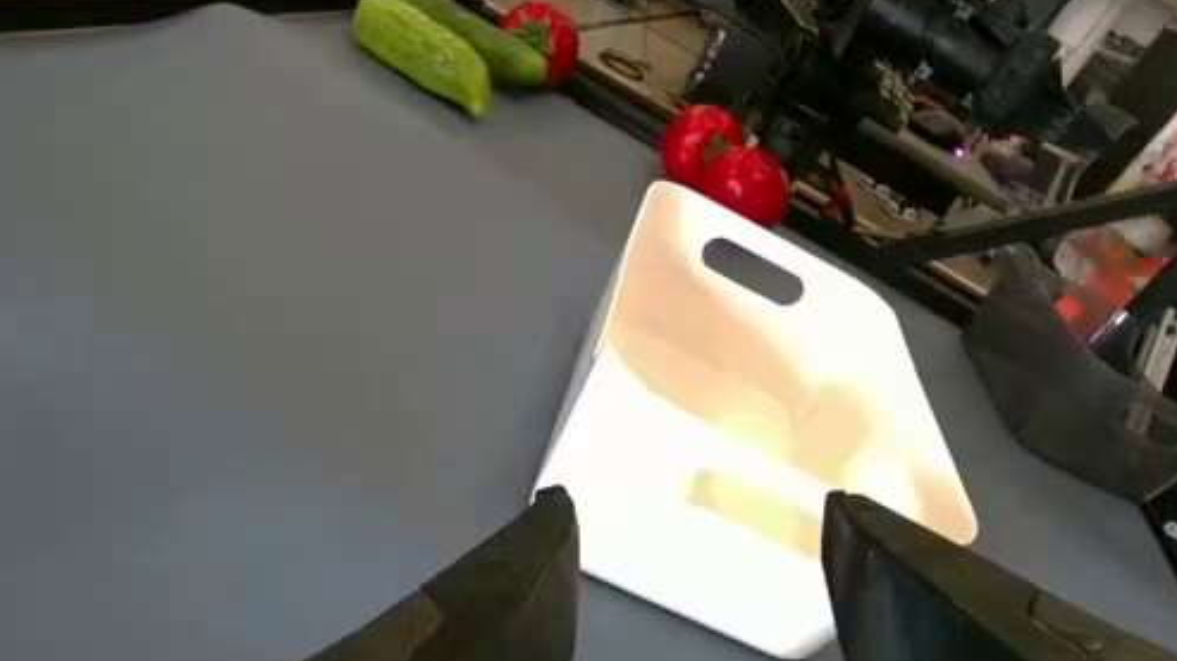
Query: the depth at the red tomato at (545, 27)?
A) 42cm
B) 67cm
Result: B
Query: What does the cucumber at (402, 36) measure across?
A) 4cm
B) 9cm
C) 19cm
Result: A
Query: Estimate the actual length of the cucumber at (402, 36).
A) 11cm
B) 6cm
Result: A
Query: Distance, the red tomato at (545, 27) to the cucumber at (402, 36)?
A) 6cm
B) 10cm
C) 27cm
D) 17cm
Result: D
